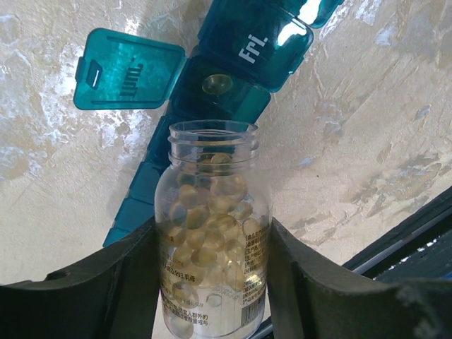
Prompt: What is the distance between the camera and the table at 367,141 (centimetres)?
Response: About 16.5 cm.

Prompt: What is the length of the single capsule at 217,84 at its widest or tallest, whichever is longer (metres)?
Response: About 0.013 m.

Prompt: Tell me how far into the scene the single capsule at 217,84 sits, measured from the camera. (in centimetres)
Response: About 11.7 cm.

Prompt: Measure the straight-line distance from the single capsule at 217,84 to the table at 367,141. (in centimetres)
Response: About 10.2 cm.

